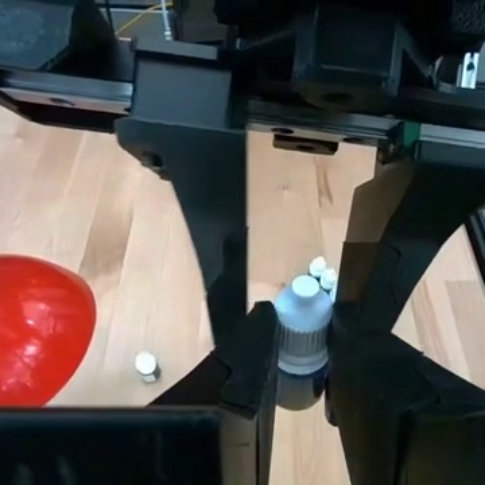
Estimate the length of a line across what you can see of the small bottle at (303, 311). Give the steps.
Physical size ≈ 2.5 cm
Opposite edges: (300, 277), (309, 373)
Size in pixels = √((309 − 300)² + (373 − 277)²) = 96 px
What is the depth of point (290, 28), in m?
0.10
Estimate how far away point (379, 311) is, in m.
0.12
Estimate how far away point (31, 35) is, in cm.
9.4
